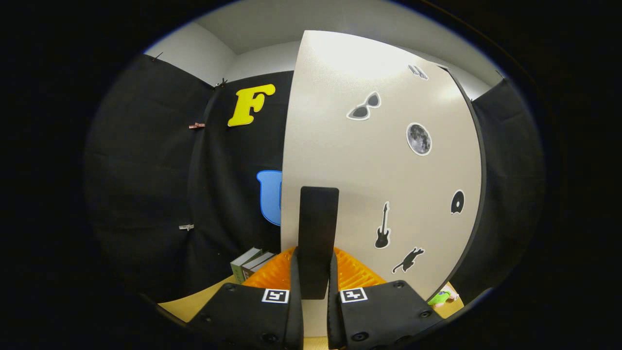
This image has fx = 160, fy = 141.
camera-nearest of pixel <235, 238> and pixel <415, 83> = pixel <415, 83>
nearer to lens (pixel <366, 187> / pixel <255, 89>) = pixel <366, 187>
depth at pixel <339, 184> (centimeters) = 17.8
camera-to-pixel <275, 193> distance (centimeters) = 70.4
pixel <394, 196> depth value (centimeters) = 17.4
